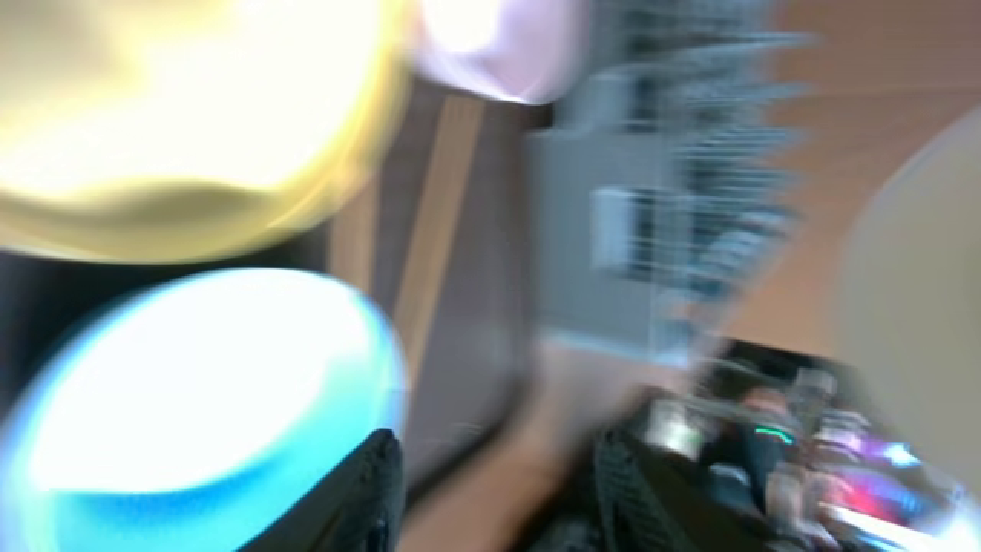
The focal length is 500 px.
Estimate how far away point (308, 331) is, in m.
0.21
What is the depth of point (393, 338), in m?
0.27
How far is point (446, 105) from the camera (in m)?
0.27
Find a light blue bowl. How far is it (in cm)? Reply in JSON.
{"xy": [186, 400], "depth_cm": 19.0}
